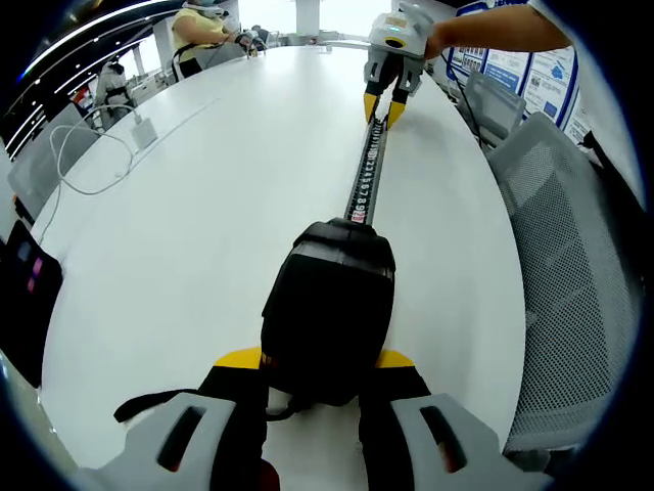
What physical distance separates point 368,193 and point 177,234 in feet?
0.63

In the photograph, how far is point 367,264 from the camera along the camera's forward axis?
0.07m

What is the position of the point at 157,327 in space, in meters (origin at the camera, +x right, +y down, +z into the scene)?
(-0.138, 0.066, 0.136)

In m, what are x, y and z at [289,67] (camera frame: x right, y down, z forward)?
(-0.114, -0.667, 0.577)

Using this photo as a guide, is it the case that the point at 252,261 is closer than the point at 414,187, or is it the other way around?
the point at 252,261

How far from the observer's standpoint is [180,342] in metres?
0.13

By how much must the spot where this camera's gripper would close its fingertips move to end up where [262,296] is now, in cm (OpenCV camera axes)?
(-4.8, -2.3, 4.2)

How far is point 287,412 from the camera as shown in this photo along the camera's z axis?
0.327ft

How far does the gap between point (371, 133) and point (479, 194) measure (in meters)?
0.17

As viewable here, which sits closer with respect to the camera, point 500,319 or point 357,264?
point 357,264

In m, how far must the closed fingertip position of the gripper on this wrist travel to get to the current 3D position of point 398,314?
0.07

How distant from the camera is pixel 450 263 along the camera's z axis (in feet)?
0.57

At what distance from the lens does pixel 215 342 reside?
0.14 metres

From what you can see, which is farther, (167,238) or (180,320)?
(167,238)

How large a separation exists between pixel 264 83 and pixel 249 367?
24.96 inches

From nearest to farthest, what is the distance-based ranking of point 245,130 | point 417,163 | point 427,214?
1. point 427,214
2. point 417,163
3. point 245,130

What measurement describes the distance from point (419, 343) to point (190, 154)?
14.21 inches

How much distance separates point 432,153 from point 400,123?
0.10 meters

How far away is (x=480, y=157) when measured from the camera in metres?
0.28

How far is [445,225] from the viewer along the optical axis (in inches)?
7.71

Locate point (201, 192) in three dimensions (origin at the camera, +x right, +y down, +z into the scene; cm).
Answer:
(-13.5, -6.4, 21.3)

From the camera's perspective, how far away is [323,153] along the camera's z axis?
250mm

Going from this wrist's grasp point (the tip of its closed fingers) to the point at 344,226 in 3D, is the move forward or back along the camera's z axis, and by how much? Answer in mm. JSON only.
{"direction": "back", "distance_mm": 32}

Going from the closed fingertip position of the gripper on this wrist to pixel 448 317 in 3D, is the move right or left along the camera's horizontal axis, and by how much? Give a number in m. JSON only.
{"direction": "right", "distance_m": 0.101}

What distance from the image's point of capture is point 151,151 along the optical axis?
10.97 inches

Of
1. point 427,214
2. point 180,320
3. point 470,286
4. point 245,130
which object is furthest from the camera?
point 245,130

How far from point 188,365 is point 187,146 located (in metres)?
0.32
